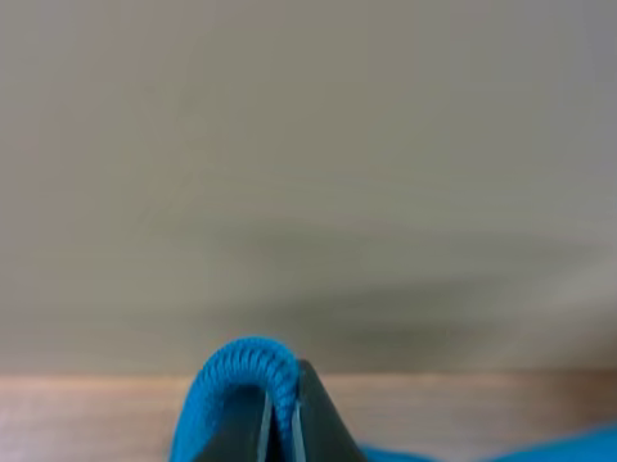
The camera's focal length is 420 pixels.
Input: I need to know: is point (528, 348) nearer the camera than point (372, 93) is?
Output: no
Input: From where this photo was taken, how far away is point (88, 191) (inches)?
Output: approximately 11.5 inches
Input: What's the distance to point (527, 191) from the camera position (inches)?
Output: approximately 14.9 inches
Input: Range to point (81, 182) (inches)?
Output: approximately 11.2 inches
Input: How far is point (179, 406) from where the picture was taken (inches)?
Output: approximately 19.7 inches
